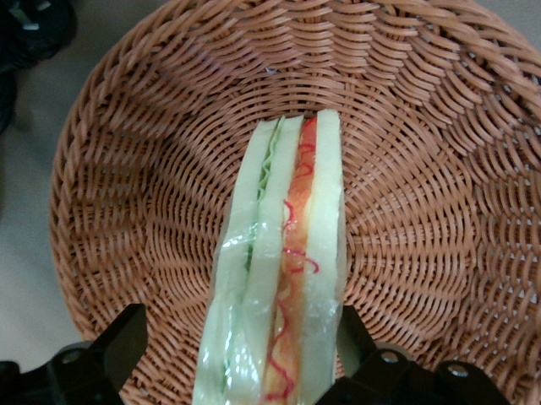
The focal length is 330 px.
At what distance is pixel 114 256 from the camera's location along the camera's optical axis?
22.2 cm

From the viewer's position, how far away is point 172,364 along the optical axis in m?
0.237

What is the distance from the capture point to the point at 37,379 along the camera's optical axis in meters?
0.096

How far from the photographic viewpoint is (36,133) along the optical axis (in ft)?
0.818

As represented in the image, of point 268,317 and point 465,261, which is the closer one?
point 268,317

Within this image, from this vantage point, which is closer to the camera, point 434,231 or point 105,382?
point 105,382

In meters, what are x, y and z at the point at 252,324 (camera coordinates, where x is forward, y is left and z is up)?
(0.121, 0.008, -0.043)

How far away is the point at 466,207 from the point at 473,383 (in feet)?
0.397

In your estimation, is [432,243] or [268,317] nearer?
[268,317]

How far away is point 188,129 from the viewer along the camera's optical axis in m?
0.207

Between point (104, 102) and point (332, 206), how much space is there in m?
0.134

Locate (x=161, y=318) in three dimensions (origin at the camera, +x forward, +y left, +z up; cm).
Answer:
(24.0, 8.2, -8.2)

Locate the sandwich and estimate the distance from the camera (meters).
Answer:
(279,279), 0.127 meters

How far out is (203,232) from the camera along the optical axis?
22.1cm

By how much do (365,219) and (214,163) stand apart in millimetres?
101

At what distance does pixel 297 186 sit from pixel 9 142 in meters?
0.247

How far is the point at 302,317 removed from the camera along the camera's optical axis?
12.2 cm

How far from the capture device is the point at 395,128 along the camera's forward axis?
0.184 metres
